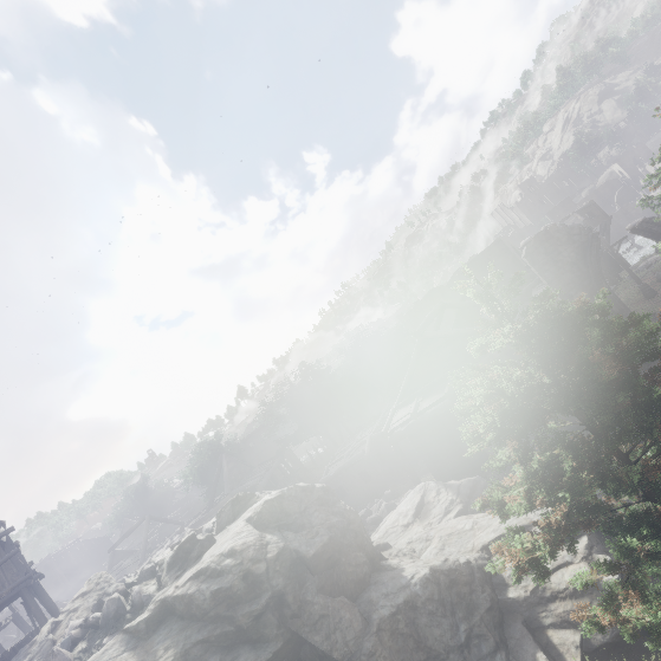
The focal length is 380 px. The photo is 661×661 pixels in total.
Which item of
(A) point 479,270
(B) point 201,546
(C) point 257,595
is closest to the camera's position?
(C) point 257,595

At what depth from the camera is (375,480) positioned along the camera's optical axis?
2712cm

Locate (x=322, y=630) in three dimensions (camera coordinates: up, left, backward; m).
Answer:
(-6.81, 0.18, -8.60)

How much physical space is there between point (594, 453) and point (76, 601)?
16507 mm

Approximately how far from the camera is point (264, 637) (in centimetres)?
816

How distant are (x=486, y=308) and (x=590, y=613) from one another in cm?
456

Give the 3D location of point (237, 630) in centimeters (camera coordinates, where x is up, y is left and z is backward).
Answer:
(-645, 200, -815)

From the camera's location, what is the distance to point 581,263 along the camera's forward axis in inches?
753

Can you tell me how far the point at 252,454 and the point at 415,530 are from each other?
43673 mm

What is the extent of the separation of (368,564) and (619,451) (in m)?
8.09

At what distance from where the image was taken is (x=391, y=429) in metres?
20.9

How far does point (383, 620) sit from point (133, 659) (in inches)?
212

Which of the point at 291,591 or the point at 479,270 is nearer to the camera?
the point at 291,591

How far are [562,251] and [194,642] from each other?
842 inches

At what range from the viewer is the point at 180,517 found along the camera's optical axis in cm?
5301

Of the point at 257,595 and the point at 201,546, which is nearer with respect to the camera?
the point at 257,595

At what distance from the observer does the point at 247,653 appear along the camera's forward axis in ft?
26.0

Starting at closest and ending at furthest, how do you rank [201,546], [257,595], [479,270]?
[257,595] → [201,546] → [479,270]

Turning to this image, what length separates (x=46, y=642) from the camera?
1154 cm

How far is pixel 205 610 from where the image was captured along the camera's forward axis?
8.45 meters

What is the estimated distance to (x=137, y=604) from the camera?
32.0 feet

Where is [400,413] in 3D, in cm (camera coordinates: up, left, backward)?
(-475, -398, -2157)

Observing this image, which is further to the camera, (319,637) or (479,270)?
(479,270)
